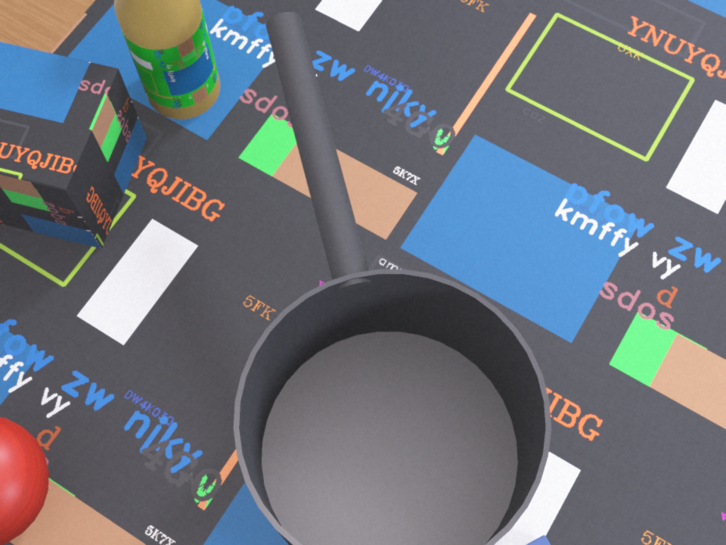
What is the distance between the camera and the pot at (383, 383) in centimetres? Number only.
62.8
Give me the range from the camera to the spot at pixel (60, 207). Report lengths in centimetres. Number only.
61.9
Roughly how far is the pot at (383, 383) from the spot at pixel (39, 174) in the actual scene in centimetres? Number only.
24.8
